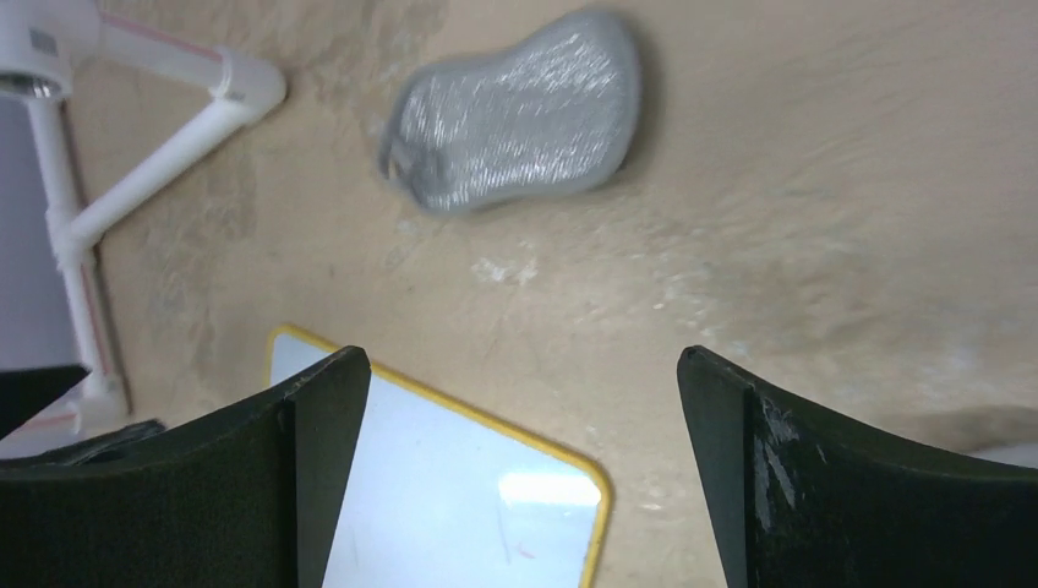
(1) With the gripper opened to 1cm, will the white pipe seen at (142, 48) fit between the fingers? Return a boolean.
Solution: false
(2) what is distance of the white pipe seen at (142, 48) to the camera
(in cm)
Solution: In camera coordinates, the white pipe seen at (142, 48) has a depth of 31cm.
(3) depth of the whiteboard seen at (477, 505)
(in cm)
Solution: The range from the camera to the whiteboard seen at (477, 505) is 33cm.
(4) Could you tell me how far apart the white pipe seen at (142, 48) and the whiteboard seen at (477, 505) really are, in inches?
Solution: The estimated distance from the whiteboard seen at (477, 505) to the white pipe seen at (142, 48) is 13in.
